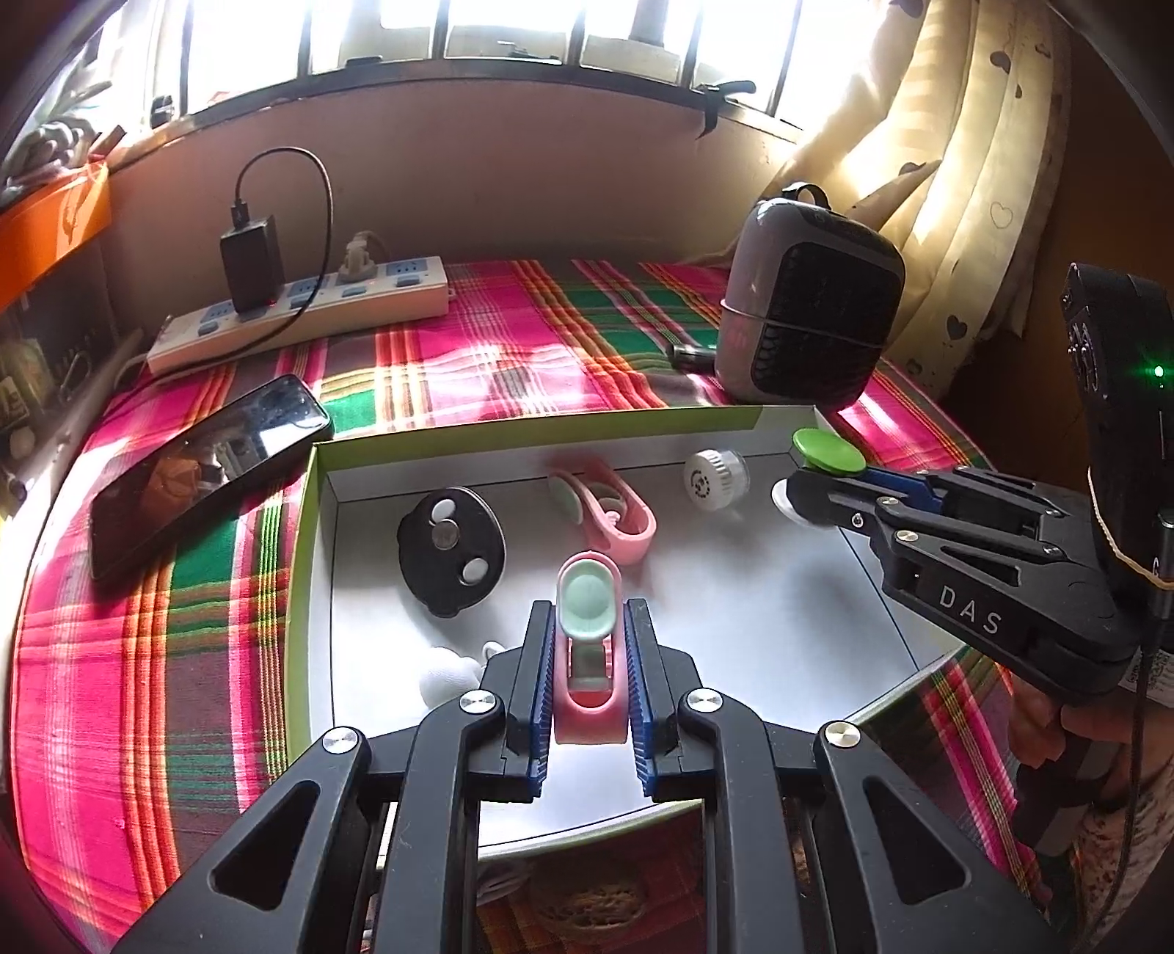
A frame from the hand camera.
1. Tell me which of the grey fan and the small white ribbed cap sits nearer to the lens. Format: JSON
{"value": "small white ribbed cap"}
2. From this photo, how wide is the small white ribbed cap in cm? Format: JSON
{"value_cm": 2.9}
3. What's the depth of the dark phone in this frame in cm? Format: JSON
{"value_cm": 16.5}
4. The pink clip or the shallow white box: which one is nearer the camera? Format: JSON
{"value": "pink clip"}
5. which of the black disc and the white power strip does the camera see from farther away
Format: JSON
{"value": "white power strip"}
